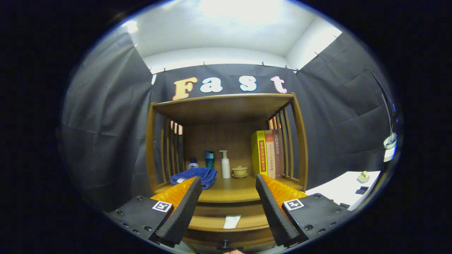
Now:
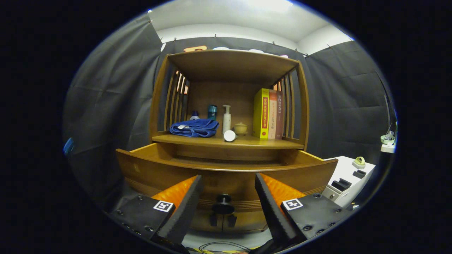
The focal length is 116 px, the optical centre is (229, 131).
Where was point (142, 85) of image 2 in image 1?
[138, 124]
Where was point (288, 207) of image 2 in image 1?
on the gripper
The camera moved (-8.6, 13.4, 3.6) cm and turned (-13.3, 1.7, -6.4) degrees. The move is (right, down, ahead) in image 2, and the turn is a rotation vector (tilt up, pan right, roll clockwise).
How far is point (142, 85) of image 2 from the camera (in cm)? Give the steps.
Match in image 1: (138, 124)
Lens distortion: too large to triangulate
Estimated depth ≈ 85.0 cm
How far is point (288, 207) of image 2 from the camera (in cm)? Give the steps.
Match in image 1: it moves with the camera, so can't triangulate
Estimated depth ≈ 6.0 cm
